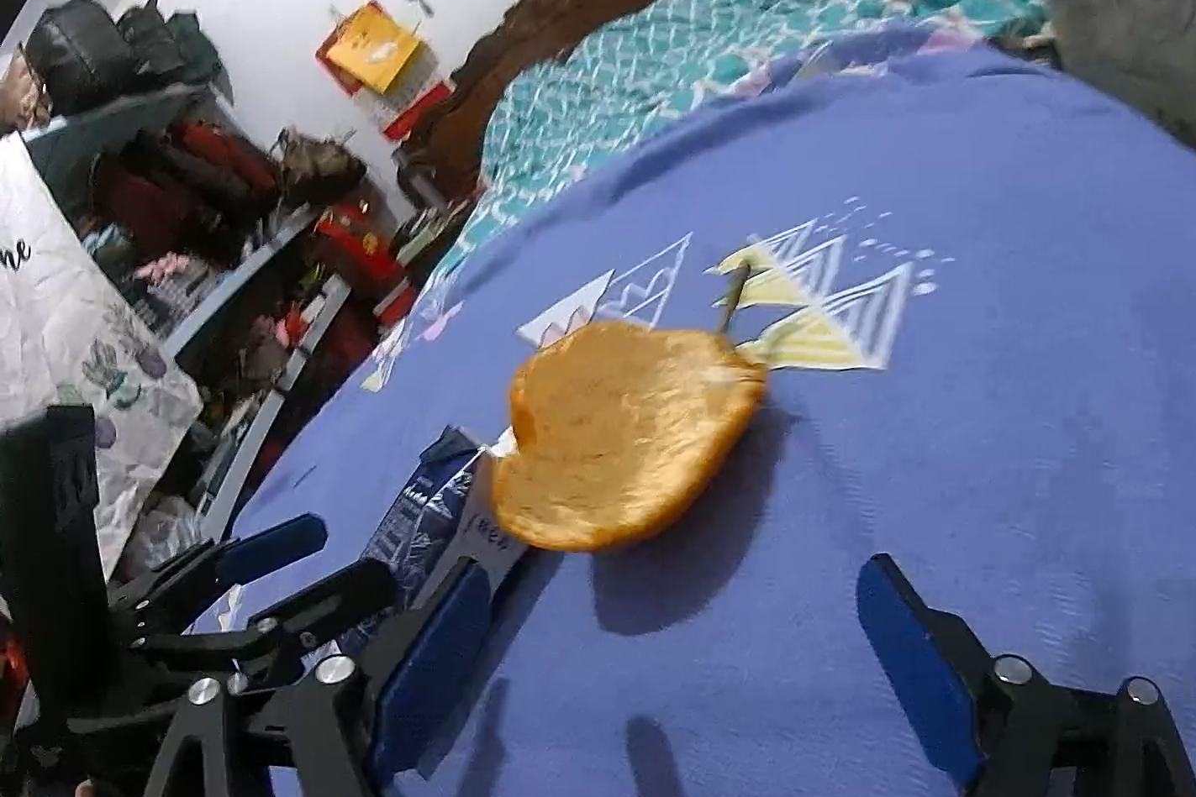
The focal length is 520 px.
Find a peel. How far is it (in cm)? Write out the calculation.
Position in the image: (627, 435)
Endpoints: (512, 431), (734, 446)
Span in pixels = √((734 - 512)² + (446 - 431)²) = 223 px
Real span ≈ 7.6 cm
Distance from the camera = focal length · real span / span in pixels = 520 · 7.6 / 223 = 17.7 cm
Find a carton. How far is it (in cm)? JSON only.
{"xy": [438, 511], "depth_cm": 17.3}
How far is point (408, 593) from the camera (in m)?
0.162
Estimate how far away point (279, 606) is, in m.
0.118
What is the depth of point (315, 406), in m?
1.457
